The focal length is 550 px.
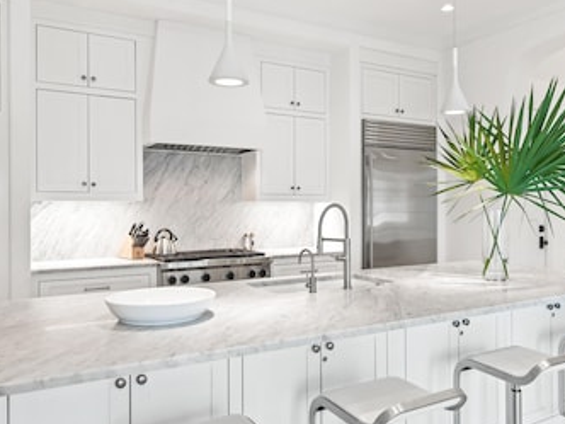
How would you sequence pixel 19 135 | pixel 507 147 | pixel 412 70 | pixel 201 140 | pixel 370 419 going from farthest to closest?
pixel 412 70 > pixel 201 140 > pixel 19 135 > pixel 507 147 > pixel 370 419

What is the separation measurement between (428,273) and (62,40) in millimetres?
2954

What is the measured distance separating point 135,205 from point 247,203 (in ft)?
3.29

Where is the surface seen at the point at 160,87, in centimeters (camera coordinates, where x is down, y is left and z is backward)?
(-94, 91, -418)

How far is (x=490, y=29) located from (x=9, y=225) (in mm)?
4041

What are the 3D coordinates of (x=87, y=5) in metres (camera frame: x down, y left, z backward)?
(-1.43, 1.35, -3.88)

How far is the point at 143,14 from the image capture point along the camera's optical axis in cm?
403

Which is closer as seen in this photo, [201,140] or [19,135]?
[19,135]

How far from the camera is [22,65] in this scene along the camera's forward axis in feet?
11.2

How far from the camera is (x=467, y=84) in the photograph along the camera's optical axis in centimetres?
501

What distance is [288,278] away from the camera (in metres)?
2.76

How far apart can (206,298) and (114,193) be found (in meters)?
2.45

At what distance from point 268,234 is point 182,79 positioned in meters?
1.64

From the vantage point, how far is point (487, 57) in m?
4.76

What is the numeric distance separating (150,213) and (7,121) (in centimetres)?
144

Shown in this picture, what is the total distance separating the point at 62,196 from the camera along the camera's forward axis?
3.91 meters

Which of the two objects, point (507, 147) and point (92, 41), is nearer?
point (507, 147)

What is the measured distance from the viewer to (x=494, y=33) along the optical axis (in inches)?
183

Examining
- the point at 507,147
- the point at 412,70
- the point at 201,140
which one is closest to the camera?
the point at 507,147

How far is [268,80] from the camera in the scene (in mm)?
4696

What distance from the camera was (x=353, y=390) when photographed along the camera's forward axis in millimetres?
1848

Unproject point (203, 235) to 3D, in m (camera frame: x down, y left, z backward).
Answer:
(0.21, 0.68, -4.82)
